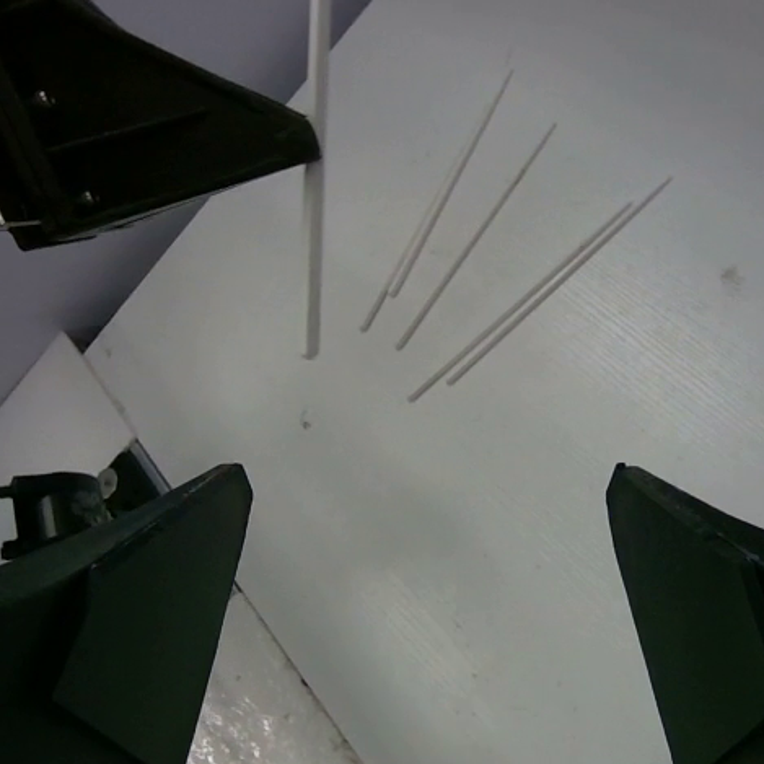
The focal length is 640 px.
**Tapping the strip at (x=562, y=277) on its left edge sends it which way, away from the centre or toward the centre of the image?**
away from the centre

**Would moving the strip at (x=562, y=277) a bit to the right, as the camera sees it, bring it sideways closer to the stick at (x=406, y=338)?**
no

